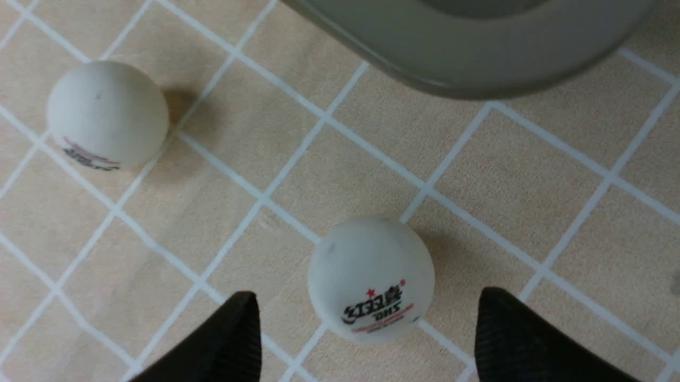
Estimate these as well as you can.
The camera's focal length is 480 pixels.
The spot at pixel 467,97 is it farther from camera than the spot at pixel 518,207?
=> no
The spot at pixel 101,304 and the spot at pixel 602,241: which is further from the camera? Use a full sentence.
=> Comparing how far the spot at pixel 101,304 and the spot at pixel 602,241 are from the camera, the farther is the spot at pixel 101,304.
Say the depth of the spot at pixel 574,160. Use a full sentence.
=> The spot at pixel 574,160 is at a depth of 16.7 centimetres.
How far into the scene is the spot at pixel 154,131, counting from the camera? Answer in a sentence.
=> The distance between the camera and the spot at pixel 154,131 comes out to 17.2 centimetres.
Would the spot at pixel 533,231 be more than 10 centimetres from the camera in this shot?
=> yes
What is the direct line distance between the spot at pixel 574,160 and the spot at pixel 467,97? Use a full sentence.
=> The distance from the spot at pixel 574,160 to the spot at pixel 467,97 is 9.4 centimetres.
